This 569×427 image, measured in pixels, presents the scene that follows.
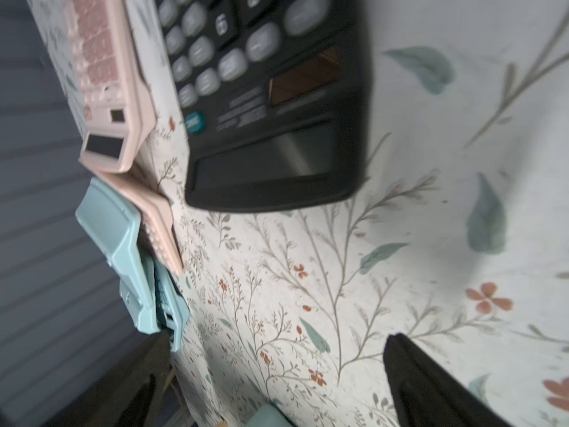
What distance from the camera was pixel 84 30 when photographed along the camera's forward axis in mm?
208

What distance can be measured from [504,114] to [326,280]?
12.1cm

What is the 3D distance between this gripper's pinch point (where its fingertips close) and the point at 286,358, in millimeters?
173

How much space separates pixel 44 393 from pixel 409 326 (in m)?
0.716

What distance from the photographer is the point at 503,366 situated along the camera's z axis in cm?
11.6

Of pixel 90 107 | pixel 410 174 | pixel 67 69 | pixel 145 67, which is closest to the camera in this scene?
pixel 410 174

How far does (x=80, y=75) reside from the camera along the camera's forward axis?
23.8 centimetres

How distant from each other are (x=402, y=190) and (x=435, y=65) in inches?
1.85

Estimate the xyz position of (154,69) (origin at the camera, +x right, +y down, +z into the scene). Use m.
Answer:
(-0.109, -0.112, 0.196)

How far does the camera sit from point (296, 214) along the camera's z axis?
0.525ft

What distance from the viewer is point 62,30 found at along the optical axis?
0.930 feet

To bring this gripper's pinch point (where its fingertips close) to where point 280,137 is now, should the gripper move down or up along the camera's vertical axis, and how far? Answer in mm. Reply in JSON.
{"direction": "up", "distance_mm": 81}

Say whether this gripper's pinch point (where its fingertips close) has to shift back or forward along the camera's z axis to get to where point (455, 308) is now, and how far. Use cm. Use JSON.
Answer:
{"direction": "forward", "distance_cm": 2.3}

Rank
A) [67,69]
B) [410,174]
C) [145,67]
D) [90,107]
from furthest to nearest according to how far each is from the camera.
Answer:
[67,69]
[90,107]
[145,67]
[410,174]

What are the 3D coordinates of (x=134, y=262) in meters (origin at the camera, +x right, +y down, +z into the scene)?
(-0.171, 0.052, 0.268)

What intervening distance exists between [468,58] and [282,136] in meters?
0.070

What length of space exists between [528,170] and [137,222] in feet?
0.971

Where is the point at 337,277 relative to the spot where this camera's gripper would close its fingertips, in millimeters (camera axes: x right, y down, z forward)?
(36, -10, 63)

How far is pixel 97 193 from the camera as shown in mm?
288

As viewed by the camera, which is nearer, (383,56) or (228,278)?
(383,56)

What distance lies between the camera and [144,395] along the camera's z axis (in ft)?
0.267

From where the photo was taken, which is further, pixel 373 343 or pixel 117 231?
pixel 117 231

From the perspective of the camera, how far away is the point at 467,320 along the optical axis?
117 mm

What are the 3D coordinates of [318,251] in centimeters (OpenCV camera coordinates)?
(2.2, 2.3, 16.1)

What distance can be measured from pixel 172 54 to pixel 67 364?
65.9 cm

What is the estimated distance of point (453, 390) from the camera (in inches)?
2.56

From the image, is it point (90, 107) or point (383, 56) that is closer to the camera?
point (383, 56)
